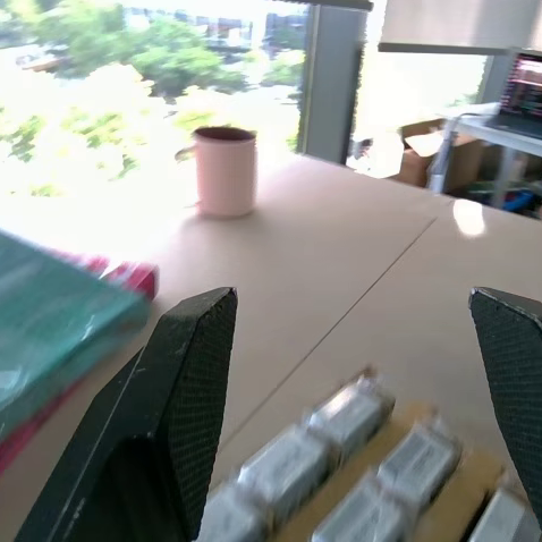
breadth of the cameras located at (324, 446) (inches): 1.2
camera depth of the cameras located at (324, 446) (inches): 8.5
